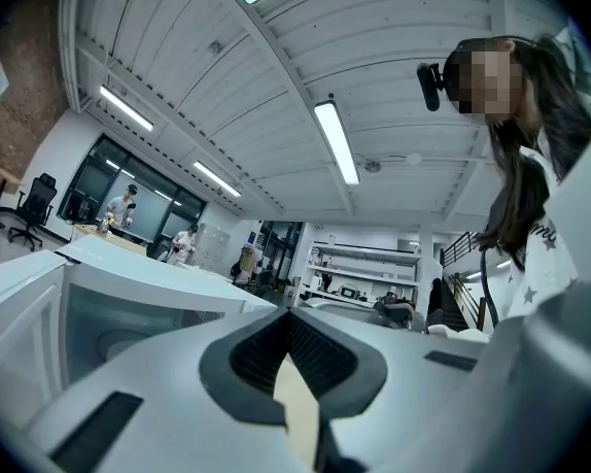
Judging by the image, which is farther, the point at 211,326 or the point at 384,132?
the point at 384,132

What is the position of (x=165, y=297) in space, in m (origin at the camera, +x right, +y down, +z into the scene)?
(-0.216, 0.103, 0.202)

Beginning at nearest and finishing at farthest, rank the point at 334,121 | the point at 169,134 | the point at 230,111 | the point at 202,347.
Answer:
1. the point at 202,347
2. the point at 334,121
3. the point at 230,111
4. the point at 169,134

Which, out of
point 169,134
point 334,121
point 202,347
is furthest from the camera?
point 169,134

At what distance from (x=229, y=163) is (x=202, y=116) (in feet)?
3.821

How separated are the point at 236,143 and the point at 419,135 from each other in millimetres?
2990

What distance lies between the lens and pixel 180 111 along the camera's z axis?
6.148 feet

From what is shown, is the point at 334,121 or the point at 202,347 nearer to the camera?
the point at 202,347

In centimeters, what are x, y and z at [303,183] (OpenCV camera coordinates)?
(17.3, -114.7, 328.1)

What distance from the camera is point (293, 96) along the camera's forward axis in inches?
54.80

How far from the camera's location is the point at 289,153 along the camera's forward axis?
2.540 metres

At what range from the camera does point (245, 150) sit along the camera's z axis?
2697 mm

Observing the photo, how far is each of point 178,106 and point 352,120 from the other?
9.262 ft

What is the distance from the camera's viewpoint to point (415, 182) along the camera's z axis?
2.351 meters

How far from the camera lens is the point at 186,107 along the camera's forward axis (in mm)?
1796

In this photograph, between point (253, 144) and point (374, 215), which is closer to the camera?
point (253, 144)

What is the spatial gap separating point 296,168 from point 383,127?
66.47 inches

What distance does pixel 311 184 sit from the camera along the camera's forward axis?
3.233m

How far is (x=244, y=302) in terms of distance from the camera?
0.339m

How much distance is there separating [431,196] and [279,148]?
3067 millimetres

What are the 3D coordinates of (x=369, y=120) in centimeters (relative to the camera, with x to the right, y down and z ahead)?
(97.5, -151.2, 164.2)

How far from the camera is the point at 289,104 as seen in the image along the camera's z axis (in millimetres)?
1685

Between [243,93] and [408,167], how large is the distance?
8.939 ft
